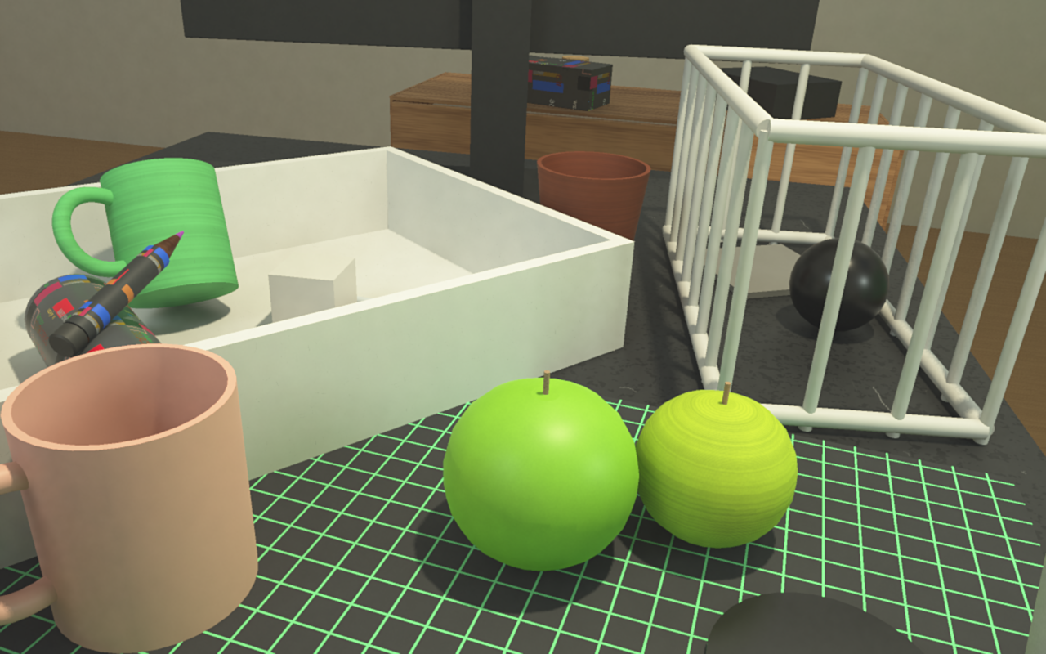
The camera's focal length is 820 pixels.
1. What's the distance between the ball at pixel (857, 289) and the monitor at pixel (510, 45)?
about 408 millimetres
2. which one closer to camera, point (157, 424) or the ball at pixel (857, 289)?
point (157, 424)
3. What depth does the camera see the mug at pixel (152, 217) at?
about 513 millimetres
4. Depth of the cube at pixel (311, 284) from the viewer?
about 511 millimetres
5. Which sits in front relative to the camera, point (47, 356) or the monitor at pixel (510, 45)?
point (47, 356)
